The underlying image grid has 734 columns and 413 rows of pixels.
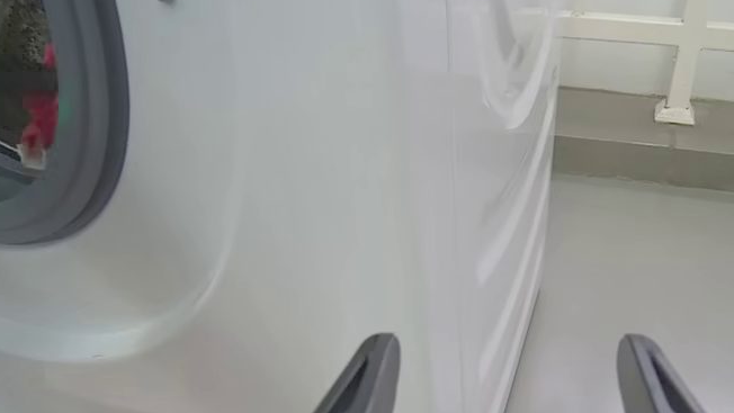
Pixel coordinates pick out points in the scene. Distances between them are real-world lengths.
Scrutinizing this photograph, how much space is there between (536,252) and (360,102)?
1.633ft

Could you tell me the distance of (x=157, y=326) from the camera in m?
0.361

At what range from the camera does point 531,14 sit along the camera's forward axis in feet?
1.370

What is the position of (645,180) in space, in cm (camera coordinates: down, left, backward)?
(-5.9, -52.9, -100.0)

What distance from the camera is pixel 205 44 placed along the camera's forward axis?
253 mm

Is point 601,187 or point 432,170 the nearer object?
point 432,170

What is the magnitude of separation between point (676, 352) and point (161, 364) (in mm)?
583

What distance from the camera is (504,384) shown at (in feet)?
1.751

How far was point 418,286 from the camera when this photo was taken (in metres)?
0.252

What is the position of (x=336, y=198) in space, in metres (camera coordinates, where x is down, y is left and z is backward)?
(-0.003, 0.012, -0.242)

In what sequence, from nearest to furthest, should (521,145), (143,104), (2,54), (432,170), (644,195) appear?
(432,170) → (143,104) → (521,145) → (2,54) → (644,195)

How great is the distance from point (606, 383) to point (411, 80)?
53.4 cm

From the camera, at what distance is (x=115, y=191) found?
329 millimetres

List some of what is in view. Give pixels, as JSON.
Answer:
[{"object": "grey rubber ring", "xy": [97, 81]}]

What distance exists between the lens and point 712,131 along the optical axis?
0.994 metres

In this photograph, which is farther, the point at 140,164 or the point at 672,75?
the point at 672,75

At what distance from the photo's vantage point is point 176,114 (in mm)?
280

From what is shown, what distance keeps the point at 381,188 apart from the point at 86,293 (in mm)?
251
